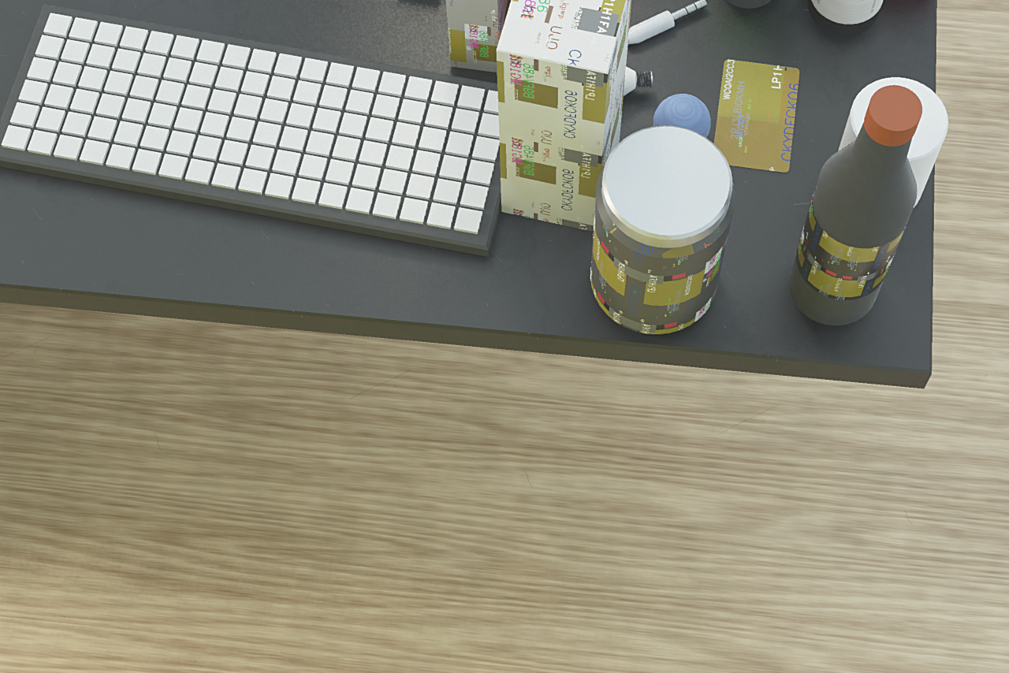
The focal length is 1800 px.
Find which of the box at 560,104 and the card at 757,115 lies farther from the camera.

The card.

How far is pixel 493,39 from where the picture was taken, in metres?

1.25 metres.

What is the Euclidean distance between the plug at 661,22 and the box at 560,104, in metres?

0.23 metres.

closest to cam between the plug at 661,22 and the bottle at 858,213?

The bottle.

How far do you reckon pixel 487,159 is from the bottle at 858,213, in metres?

0.29 metres.

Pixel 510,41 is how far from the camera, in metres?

1.06 metres.

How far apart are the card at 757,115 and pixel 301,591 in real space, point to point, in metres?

0.82 metres.

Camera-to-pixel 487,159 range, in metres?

1.25 metres.

